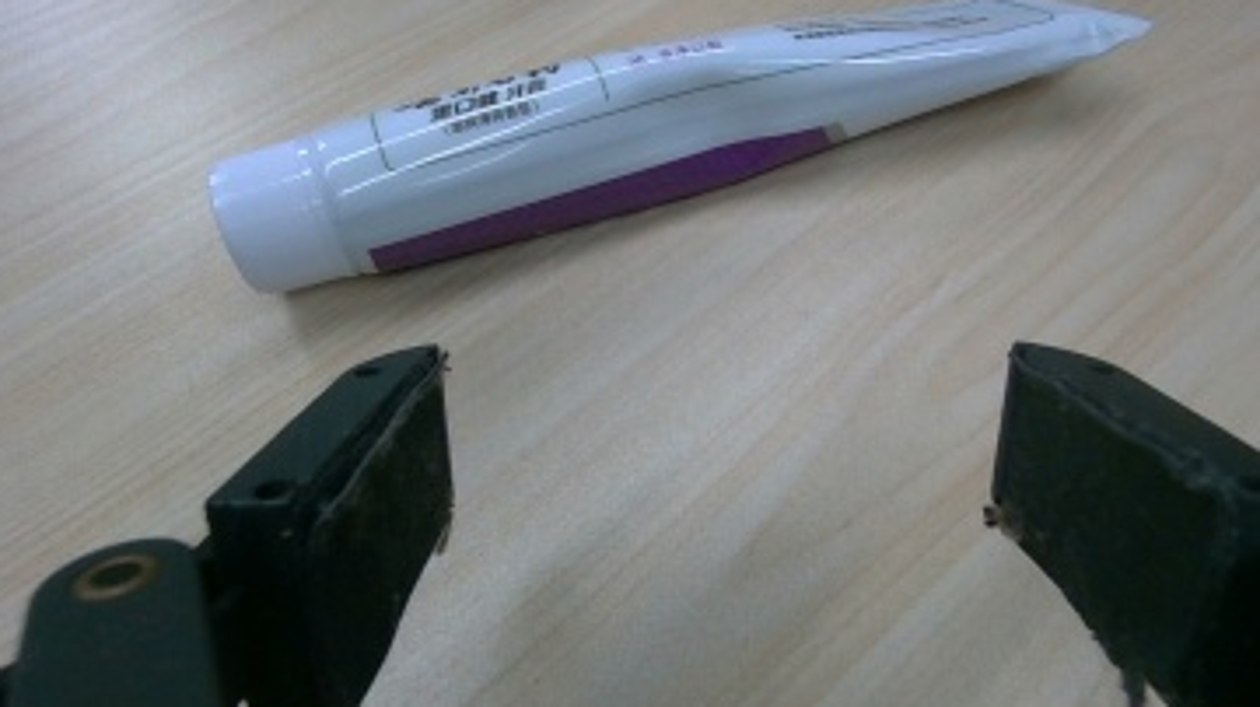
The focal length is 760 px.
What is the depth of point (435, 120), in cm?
14.2
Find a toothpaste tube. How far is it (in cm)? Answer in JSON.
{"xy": [659, 131], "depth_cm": 15.4}
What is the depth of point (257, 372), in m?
0.147
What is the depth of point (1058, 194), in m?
0.171
